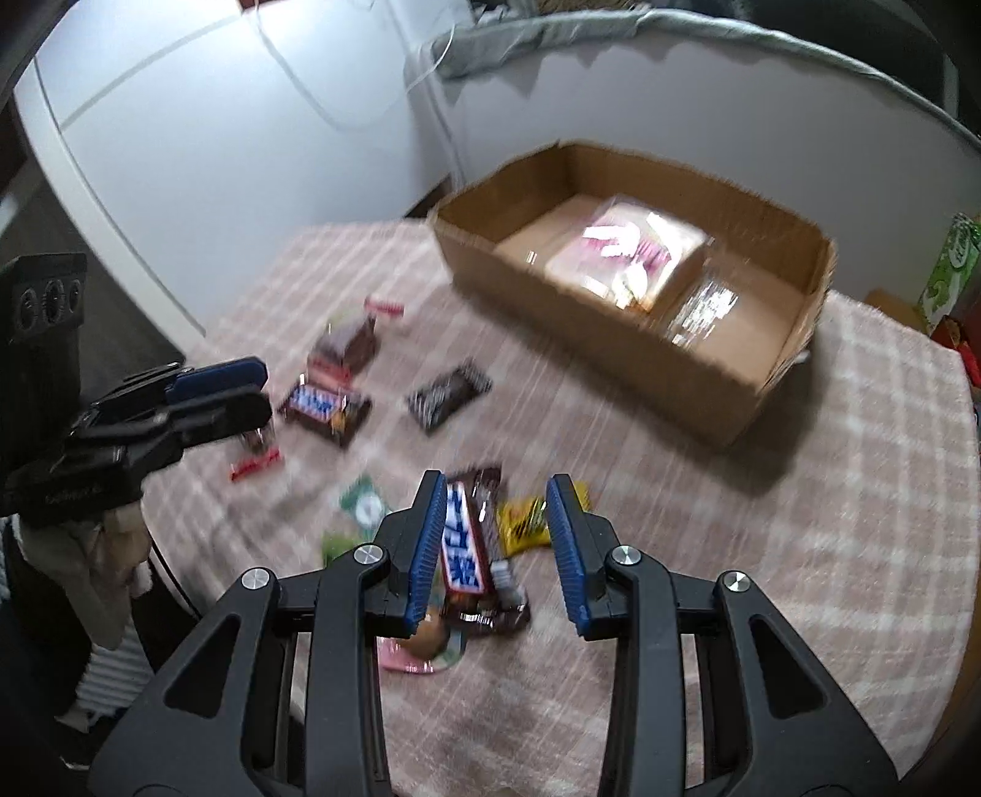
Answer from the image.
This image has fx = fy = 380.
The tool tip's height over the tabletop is sixty-four millimetres.
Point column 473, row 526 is twenty millimetres above the tabletop.
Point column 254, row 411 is ninety-eight millimetres above the tabletop.
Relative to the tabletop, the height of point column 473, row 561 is nineteen millimetres.
